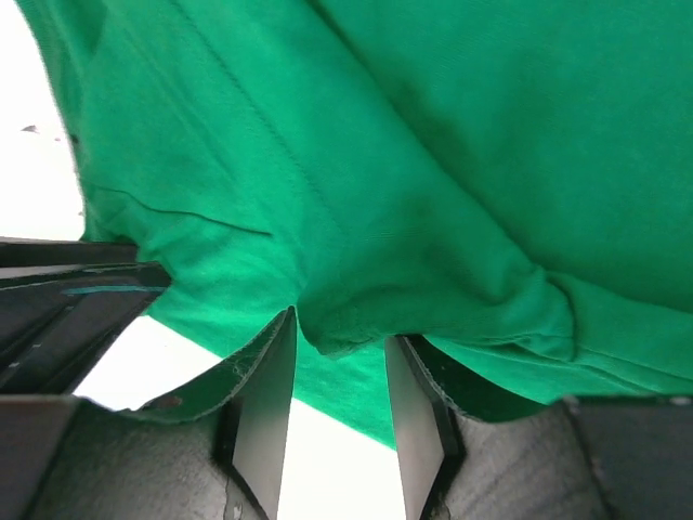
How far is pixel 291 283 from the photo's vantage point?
0.157 metres

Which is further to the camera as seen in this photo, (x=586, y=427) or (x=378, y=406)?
(x=378, y=406)

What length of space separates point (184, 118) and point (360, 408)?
0.437ft

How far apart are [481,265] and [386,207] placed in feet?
0.101

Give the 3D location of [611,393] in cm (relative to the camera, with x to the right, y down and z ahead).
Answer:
(7.7, 3.8, 12.1)

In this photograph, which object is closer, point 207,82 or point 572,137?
point 572,137

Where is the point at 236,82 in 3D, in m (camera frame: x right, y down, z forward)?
(-0.033, -0.054, 0.128)

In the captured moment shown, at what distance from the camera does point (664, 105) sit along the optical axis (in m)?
0.086

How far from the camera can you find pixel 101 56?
6.03 inches

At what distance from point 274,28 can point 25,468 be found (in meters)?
0.112

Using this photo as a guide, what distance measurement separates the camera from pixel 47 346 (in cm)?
16.2

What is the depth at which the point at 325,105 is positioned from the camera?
0.381 feet

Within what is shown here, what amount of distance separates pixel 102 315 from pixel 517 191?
165 millimetres

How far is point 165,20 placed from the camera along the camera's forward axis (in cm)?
13.3

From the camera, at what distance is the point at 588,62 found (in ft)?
0.288

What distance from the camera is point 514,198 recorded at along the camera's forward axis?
0.354 ft

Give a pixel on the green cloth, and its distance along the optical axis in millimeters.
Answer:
(433,161), 112 millimeters

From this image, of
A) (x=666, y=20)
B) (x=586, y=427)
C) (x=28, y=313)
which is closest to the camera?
(x=586, y=427)
